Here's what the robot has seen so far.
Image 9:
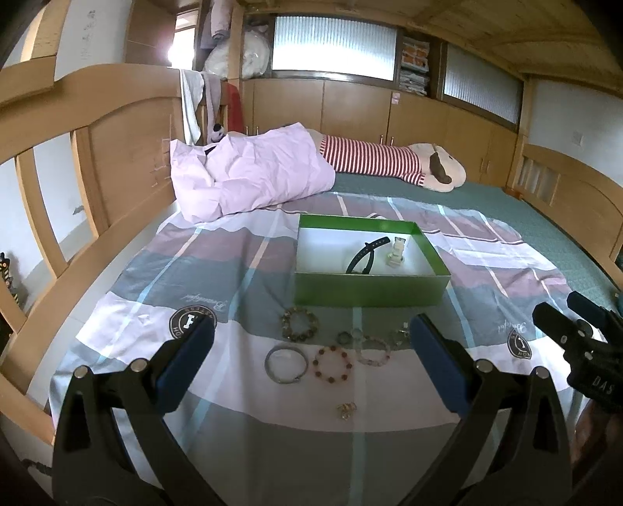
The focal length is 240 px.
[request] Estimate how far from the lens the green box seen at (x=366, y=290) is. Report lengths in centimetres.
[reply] ~37.9 cm
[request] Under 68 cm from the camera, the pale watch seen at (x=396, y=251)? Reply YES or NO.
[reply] YES
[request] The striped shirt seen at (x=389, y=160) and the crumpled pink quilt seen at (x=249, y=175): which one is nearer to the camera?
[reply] the crumpled pink quilt
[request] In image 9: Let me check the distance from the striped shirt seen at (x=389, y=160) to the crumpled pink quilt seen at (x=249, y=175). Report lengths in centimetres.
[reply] ~72.7 cm
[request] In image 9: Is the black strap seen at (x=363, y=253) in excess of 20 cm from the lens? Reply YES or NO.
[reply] YES
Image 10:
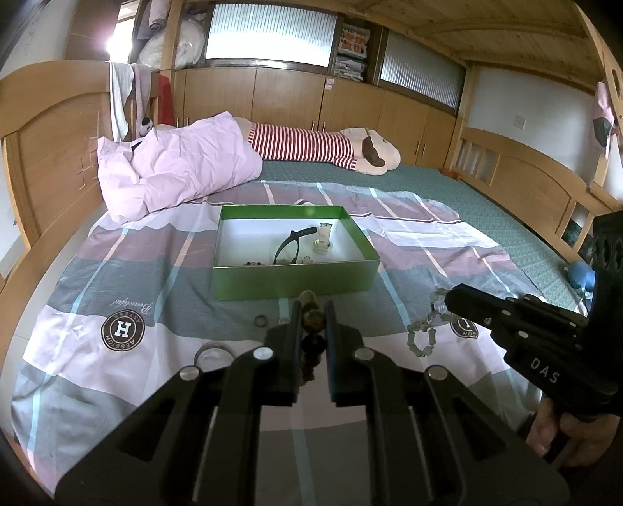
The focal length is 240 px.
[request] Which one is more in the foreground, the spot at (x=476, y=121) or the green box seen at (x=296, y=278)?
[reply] the green box seen at (x=296, y=278)
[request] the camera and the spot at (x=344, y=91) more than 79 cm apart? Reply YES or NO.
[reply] YES
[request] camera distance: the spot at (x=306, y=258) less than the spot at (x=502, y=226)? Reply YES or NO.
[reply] YES
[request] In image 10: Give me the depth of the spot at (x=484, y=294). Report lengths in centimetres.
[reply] ~13.7 cm
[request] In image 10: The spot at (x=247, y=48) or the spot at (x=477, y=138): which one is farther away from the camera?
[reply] the spot at (x=477, y=138)
